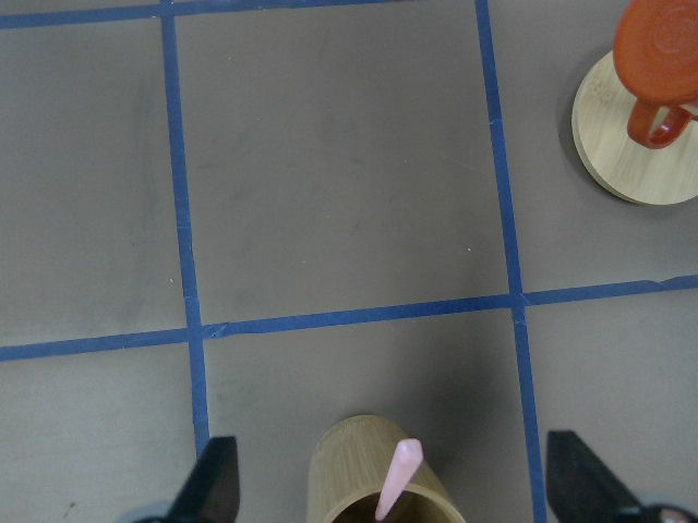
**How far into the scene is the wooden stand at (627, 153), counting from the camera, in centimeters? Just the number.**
37.6

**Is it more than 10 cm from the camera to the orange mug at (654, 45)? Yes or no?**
yes

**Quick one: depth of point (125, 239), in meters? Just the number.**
0.362

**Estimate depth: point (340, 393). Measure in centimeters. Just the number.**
36.6

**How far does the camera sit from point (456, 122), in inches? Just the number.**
15.0

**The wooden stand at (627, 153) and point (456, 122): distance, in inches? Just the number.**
5.1

